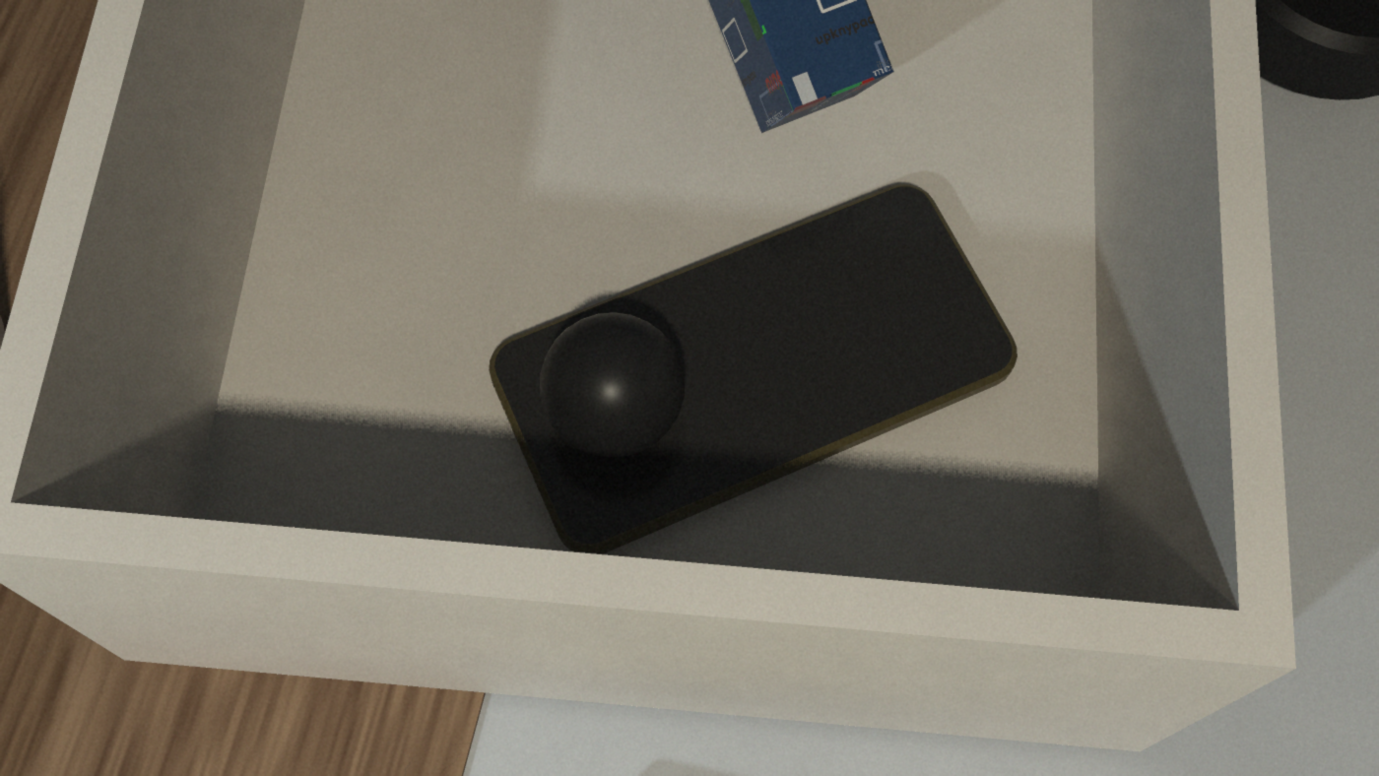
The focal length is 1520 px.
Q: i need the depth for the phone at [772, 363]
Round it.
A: 0.48 m
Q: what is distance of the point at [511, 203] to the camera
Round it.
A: 0.51 m
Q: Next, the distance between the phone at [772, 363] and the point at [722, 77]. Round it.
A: 0.11 m
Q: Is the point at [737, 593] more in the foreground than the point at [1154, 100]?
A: Yes
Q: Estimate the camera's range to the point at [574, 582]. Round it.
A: 0.34 m
